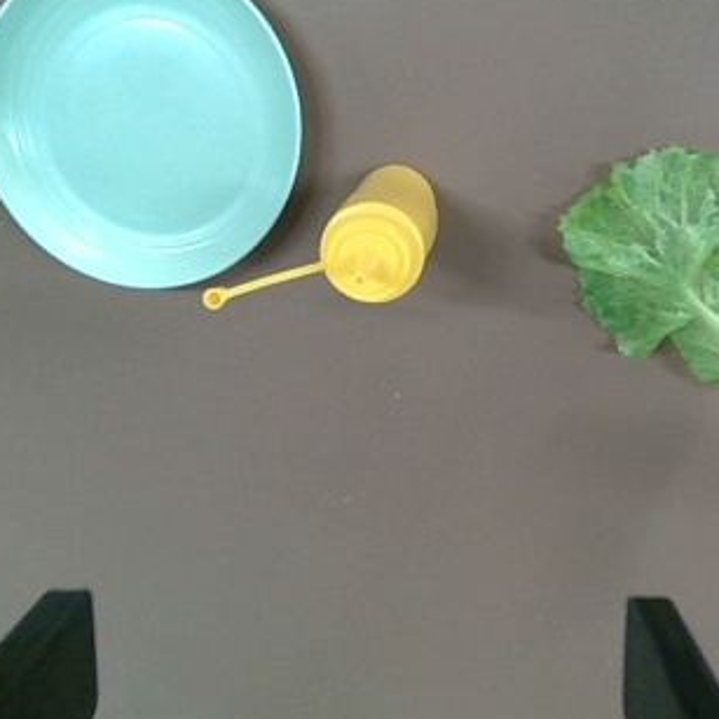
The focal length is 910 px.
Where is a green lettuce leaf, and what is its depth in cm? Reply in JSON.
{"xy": [663, 247], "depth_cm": 52.3}
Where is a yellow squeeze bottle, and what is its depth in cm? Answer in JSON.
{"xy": [382, 230], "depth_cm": 40.8}
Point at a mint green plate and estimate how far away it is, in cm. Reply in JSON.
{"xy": [137, 108], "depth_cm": 54.5}
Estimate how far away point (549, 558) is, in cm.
60.0
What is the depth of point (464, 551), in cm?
60.5
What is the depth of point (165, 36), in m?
0.532
